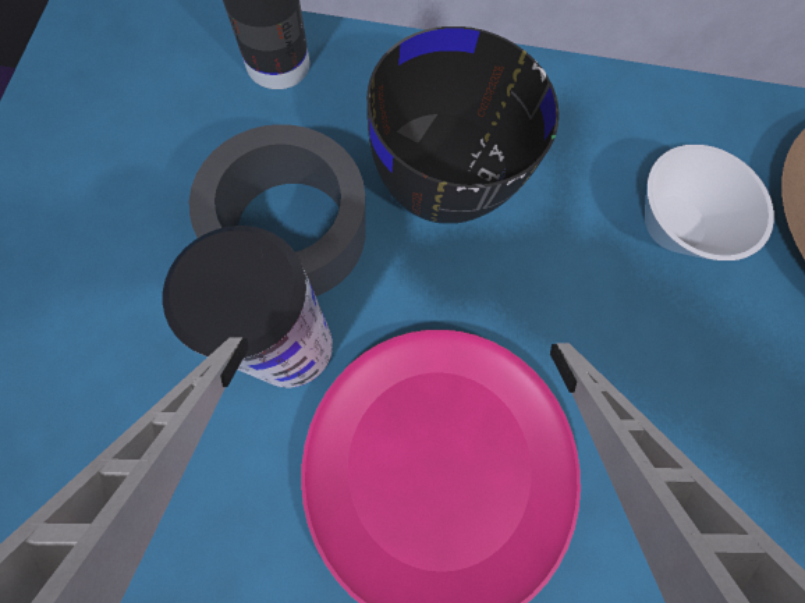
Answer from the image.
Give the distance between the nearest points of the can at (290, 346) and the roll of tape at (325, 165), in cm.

0.5

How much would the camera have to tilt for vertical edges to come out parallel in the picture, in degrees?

74

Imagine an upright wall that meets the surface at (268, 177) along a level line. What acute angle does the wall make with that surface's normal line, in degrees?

90

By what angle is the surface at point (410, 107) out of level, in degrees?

72

